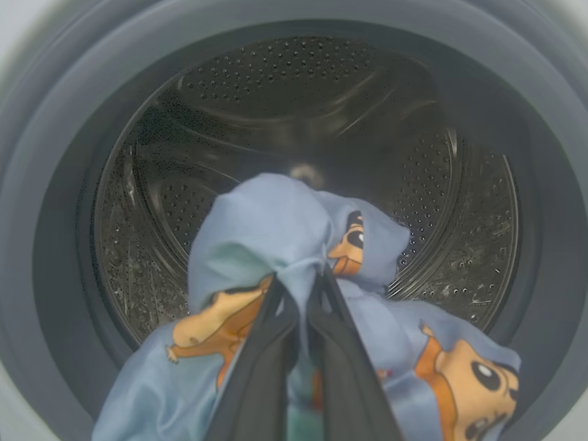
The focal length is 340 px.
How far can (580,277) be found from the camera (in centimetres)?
16.4

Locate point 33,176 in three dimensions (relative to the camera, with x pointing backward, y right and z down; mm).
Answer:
(-145, -109, -18)

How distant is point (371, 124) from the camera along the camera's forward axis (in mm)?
466

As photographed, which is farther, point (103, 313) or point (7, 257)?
point (103, 313)

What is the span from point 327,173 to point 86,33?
39.0 centimetres

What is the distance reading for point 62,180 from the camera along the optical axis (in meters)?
0.158

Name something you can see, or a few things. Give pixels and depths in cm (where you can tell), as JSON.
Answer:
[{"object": "steel drum", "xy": [298, 105], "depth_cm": 45.0}, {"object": "blue garment", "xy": [277, 230]}]

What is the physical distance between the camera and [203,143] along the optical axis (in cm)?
48.7

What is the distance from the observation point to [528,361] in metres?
0.200

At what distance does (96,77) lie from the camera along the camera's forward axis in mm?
135

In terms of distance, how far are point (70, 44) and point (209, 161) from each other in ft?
1.218

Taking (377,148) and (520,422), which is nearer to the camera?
(520,422)

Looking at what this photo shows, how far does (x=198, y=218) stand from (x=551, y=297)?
0.458 m

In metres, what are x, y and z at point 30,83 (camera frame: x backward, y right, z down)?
(-0.136, -0.103, -0.054)

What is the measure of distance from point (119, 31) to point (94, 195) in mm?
119

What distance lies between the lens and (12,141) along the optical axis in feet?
0.465

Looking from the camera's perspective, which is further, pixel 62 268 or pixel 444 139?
pixel 444 139

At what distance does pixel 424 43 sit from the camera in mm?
133
